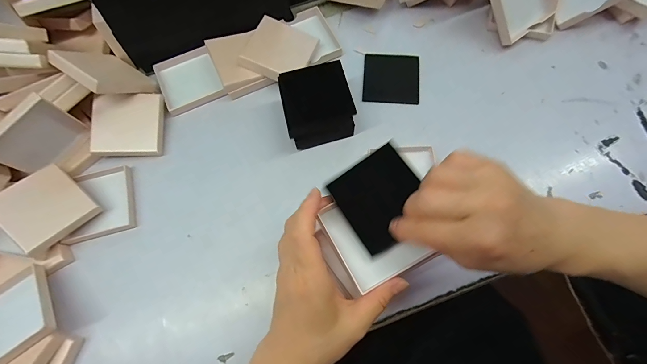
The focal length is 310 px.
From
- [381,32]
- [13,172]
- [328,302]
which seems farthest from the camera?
[381,32]

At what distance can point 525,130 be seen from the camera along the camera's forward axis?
0.38 m

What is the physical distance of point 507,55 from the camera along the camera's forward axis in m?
0.41

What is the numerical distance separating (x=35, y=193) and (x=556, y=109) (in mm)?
604

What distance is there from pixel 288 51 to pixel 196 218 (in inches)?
9.28

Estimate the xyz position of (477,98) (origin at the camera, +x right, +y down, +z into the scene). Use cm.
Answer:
(19.4, -10.5, 39.5)

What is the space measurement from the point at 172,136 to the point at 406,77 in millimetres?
304

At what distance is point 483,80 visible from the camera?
0.40 meters

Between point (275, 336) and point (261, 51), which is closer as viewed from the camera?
point (275, 336)

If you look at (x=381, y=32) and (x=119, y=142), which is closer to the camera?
(x=119, y=142)

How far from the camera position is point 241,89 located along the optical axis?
1.288 feet

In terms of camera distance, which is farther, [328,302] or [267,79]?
[267,79]

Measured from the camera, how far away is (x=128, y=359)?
0.32 m

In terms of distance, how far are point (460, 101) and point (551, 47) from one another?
0.15 m

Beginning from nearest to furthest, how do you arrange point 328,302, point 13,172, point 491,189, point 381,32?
1. point 491,189
2. point 328,302
3. point 13,172
4. point 381,32

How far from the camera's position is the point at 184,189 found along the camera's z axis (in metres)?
0.37

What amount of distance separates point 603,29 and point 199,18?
1.733 feet

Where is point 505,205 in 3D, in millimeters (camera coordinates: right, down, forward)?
(111, 15, 192)

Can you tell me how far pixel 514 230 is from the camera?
0.625 ft

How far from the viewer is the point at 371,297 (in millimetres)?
235

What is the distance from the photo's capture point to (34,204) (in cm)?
32.9

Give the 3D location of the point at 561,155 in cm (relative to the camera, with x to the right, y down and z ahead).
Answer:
(28.0, -3.1, 36.9)

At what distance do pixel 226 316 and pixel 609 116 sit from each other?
503 millimetres
